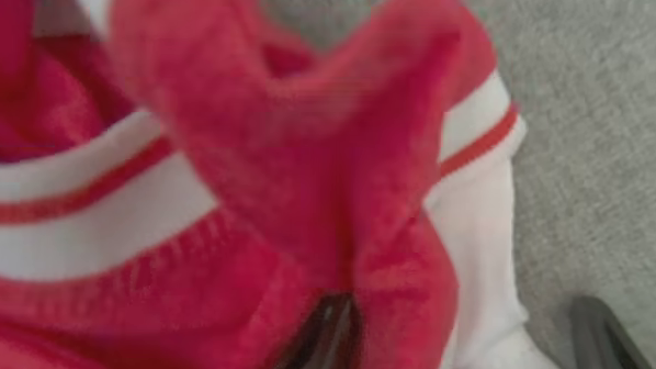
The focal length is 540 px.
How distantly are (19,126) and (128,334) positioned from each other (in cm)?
3.5

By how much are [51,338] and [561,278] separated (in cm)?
8.2

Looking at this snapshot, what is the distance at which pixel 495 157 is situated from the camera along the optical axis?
0.272ft

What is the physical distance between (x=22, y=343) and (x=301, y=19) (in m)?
0.065

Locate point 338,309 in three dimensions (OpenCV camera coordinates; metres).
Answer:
(0.002, 0.021, 0.091)

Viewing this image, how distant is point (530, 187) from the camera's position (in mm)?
83

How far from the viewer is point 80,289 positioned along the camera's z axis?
8.7 centimetres

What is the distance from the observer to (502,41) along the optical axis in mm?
82

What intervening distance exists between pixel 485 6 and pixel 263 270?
54mm

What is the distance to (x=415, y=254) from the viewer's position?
81 millimetres

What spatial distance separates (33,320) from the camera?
8.8cm

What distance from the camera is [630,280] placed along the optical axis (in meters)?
0.081

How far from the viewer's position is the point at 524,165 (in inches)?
3.27

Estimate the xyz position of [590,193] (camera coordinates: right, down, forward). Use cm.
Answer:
(4.2, 0.1, 8.1)

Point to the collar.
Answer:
[69, 241]
